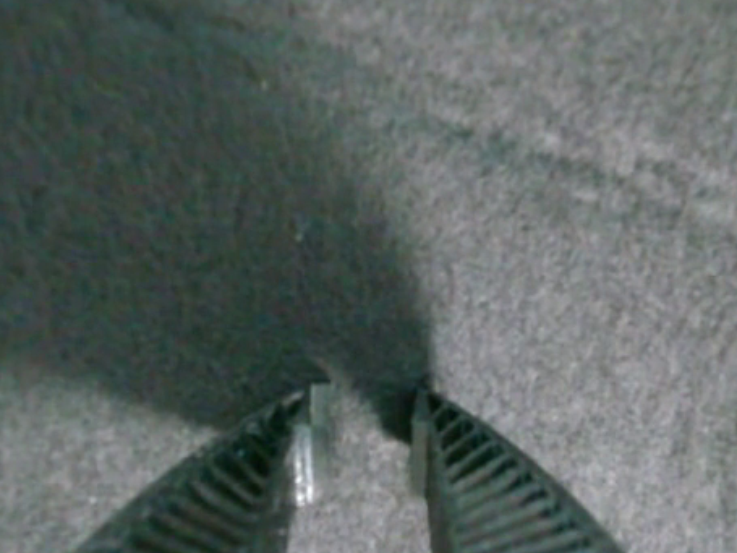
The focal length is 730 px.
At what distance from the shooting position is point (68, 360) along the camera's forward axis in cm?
14.6

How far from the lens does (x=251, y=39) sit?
134 millimetres

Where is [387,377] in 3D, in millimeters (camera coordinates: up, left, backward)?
(-20, -4, -146)

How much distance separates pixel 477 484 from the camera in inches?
3.97

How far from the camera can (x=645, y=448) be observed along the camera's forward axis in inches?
5.88

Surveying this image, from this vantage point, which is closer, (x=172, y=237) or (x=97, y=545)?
(x=97, y=545)

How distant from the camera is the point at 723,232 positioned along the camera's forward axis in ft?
0.463

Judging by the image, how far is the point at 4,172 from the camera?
13.9 cm

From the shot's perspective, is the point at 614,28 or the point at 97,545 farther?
the point at 614,28

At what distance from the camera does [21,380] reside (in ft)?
0.482

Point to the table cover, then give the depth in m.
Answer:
(619, 156), 0.138 m

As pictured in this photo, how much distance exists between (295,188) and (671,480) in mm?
97

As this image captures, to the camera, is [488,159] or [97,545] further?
[488,159]

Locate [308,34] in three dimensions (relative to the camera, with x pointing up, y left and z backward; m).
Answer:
(0.043, 0.011, -0.134)

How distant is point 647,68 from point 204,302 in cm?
9.4

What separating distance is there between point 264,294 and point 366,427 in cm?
3.3

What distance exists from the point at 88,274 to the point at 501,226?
0.080m

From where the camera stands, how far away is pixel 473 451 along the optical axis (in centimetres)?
11.2
